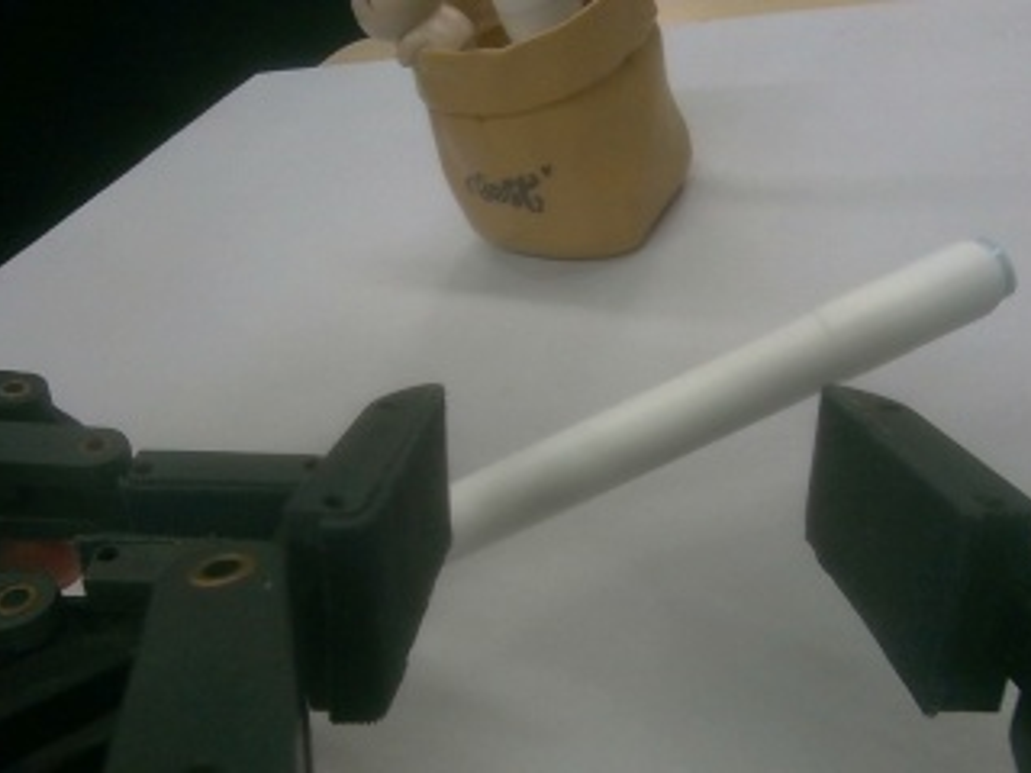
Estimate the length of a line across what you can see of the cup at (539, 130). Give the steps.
Real span ≈ 8.3 cm
Edge pixels: (433, 130), (687, 130)
Apparent span = 687 - 433 = 254 px
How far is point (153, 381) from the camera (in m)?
0.29
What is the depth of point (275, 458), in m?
0.10
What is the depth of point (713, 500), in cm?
16.3
